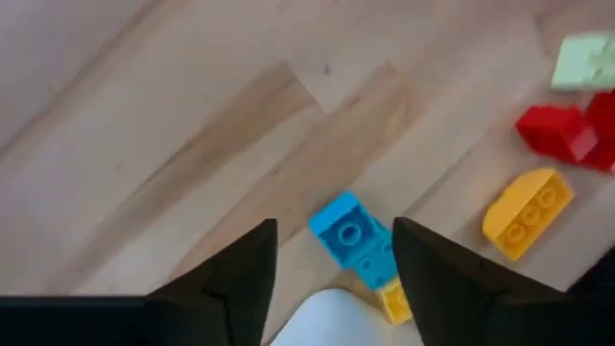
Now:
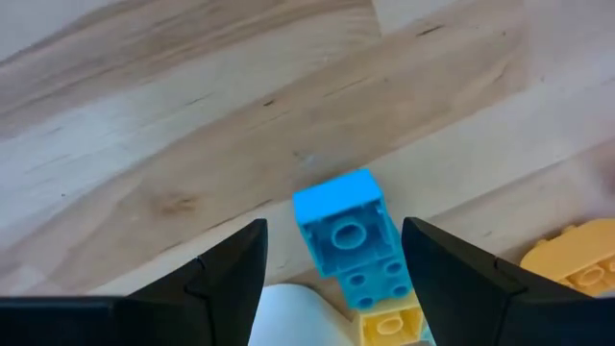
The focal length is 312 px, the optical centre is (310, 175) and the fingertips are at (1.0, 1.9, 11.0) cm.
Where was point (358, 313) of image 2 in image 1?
[379, 291]
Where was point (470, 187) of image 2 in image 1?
[422, 181]
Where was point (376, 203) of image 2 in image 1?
[358, 207]
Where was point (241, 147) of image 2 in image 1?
[268, 201]
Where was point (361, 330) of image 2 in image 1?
[387, 305]
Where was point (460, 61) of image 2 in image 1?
[378, 111]
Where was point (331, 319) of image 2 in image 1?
[366, 311]
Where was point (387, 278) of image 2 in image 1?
[387, 257]
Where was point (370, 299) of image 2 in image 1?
[382, 277]
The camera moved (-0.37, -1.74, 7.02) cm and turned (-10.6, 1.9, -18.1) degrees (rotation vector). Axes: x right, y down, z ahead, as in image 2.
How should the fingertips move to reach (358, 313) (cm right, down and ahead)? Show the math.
In image 1: (379, 291)
Lens distortion: small
Corrected for the turn = (379, 291) rotated by (10.6, -1.9, 18.1) degrees = (337, 242)
Shift in y = 242 - 313 = -71 px
Pixels from centre = 242 - 175 = 67 px
Depth = (focal length * move down - pixels from centre * move ahead) / shift = (312 * (-1.74) - 67 * 7.02) / (-71) = (-542.88 - 470.34) / (-71) = -1013.22 / (-71) = 14.3 cm
Right of the camera = (x - centre x) * depth / focal length = (358 - 310) * 14.3 / 312 = 2.2 cm
Down from the camera = (y - centre y) * depth / focal length = (313 - 175) * 14.3 / 312 = 6.3 cm
From the fingertips = (right, down, depth) - fingertips = (2.2, 6.3, 14.3) - (1.0, 1.9, 11.0) = (1.2, 4.4, 3.3) cm
If I closed now, would that point be between the fingertips? no
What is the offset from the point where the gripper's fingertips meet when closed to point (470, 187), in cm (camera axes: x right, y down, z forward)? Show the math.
In image 1: (422, 181)
Lens distortion: small
Corrected for the turn = (422, 181) rotated by (10.6, -1.9, 18.1) degrees = (413, 157)
Shift in x = 413 - 470 = -57 px
Pixels from centre = 413 - 310 = 103 px
Depth = (focal length * move right - pixels from centre * move ahead) / shift = (312 * (-0.37) - 103 * 7.02) / (-57) = (-115.44 - 723.06) / (-57) = -838.5 / (-57) = 14.7 cm
Right of the camera = (x - centre x) * depth / focal length = (470 - 310) * 14.7 / 312 = 7.5 cm
Down from the camera = (y - centre y) * depth / focal length = (187 - 175) * 14.7 / 312 = 0.6 cm
From the fingertips = (right, down, depth) - fingertips = (7.5, 0.6, 14.7) - (1.0, 1.9, 11.0) = (6.5, -1.3, 3.7) cm
If I closed now, would that point be between the fingertips? no
